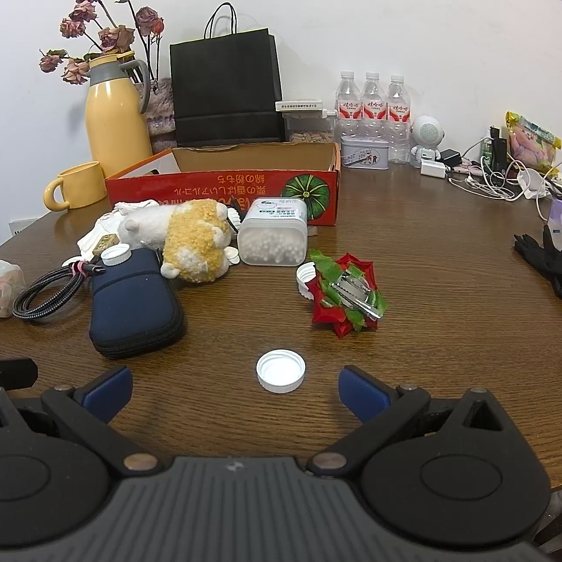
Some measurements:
If fog creeps into the image from the top edge, which of the white cap @ (279, 367) or the yellow-and-white plush toy is swallowed first? Answer in JSON.
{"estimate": "the yellow-and-white plush toy"}
If you wanted to hide one of these under the other, which would go underneath, the yellow-and-white plush toy or the white cap @ (279, 367)? Answer in JSON.
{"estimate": "the white cap"}
Suppose the white cap @ (279, 367) gets the label 'larger item' and the yellow-and-white plush toy gets 'smaller item'. Is that labeling mistaken? Answer in JSON.
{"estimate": "yes"}
